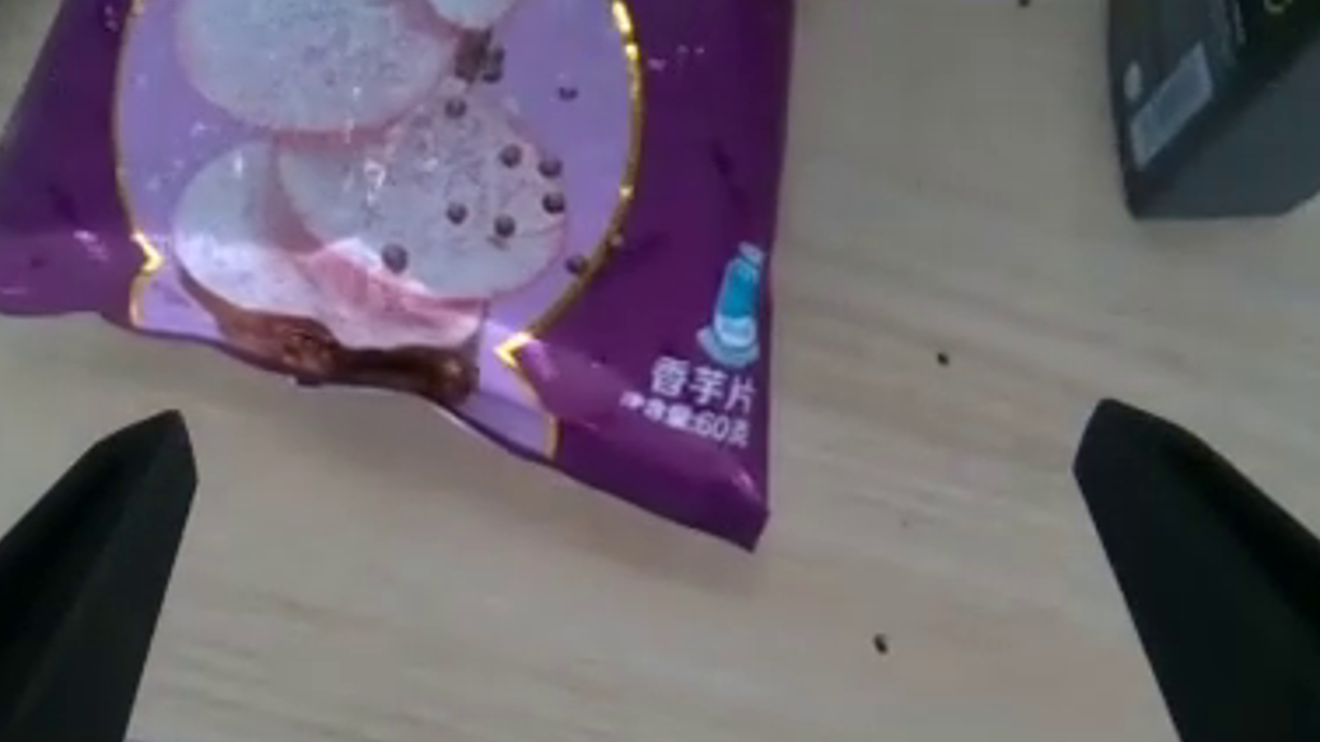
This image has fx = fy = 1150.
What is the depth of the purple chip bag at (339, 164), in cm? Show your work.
Real size ≈ 14.2 cm
Edge pixels: (8, 134), (775, 204)
Size in the image = √((775 - 8)² + (204 - 134)²) = 770 px
Depth = focal length · real size / size in the image = 1150 · 14.2 / 770 = 21.2 cm
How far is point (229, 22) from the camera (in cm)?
19.7
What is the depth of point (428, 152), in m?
0.194
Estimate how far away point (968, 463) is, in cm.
24.2
